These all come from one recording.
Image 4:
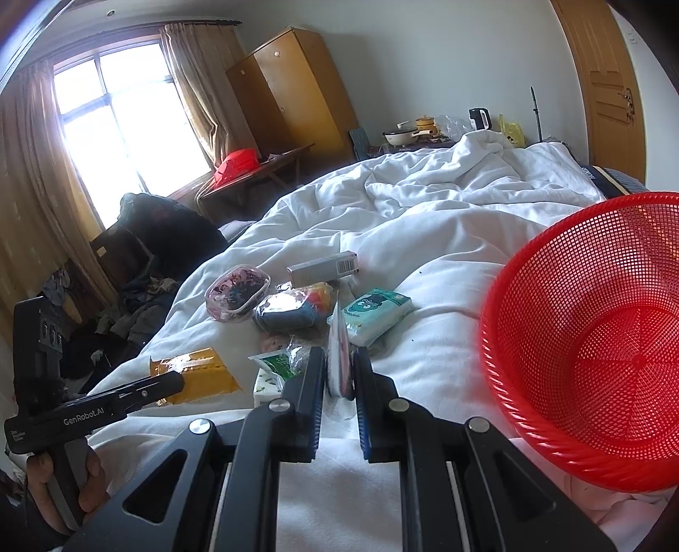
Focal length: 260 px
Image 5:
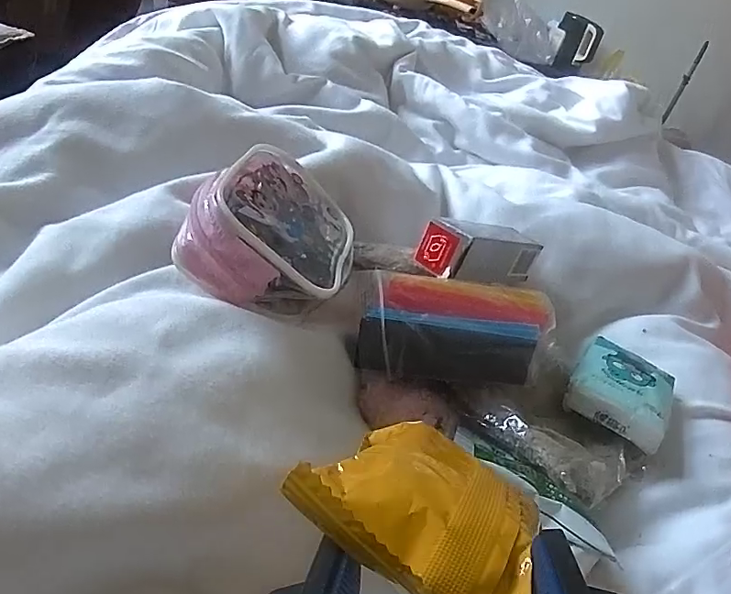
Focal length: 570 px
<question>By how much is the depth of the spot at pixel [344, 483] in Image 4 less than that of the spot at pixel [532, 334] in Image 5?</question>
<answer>13.6 centimeters</answer>
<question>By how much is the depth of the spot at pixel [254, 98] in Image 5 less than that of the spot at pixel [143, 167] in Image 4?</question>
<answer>88.9 centimeters</answer>
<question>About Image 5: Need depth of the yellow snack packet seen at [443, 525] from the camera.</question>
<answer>10.5 centimeters</answer>
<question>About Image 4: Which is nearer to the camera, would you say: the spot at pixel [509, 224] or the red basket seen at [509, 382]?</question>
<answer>The red basket seen at [509, 382]</answer>
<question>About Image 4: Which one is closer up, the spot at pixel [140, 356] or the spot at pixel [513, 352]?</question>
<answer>The spot at pixel [513, 352]</answer>
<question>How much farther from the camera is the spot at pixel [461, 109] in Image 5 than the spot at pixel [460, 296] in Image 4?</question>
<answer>44.7 centimeters</answer>
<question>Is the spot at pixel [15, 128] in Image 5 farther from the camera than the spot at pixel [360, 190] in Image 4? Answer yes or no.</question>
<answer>No</answer>
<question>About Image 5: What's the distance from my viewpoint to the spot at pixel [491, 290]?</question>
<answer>26.9 centimeters</answer>
